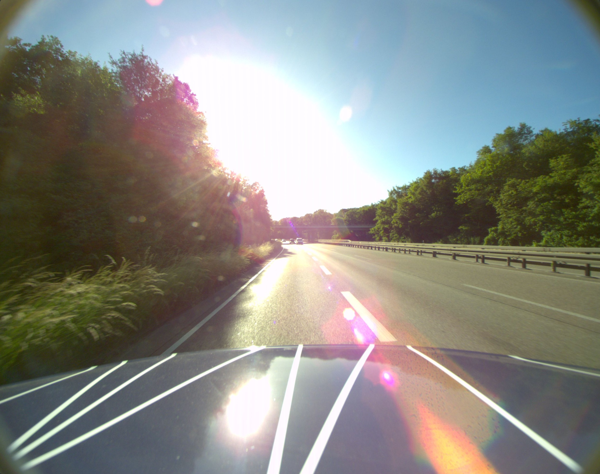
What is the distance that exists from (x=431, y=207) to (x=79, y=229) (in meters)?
51.3

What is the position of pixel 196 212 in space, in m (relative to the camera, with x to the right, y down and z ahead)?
(-8.01, -2.06, 16.14)

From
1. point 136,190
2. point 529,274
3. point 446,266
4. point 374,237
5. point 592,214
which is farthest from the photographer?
point 374,237

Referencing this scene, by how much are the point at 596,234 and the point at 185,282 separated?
32175mm

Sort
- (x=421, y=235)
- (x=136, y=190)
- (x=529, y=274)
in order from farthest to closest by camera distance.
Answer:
(x=421, y=235)
(x=136, y=190)
(x=529, y=274)

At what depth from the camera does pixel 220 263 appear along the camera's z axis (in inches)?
291

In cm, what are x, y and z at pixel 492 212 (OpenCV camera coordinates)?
(3187, -442, 3507)

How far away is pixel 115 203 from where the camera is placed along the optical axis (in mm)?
8456

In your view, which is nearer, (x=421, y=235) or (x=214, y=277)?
(x=214, y=277)

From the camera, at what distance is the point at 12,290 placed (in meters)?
4.88

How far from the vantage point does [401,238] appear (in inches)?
2073

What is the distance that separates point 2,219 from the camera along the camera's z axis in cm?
484

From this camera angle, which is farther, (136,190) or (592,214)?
(592,214)

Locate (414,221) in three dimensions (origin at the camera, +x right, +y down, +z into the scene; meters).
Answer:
(23.69, -3.75, 43.91)

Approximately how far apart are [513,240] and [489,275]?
25.7 m

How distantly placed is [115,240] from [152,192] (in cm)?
407

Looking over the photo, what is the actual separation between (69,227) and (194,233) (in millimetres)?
8089

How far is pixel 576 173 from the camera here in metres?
23.5

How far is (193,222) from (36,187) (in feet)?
30.0

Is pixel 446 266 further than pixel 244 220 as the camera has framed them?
No

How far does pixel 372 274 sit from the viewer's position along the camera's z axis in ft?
29.9

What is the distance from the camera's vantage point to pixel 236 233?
76.8 ft

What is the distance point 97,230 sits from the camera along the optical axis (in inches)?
274
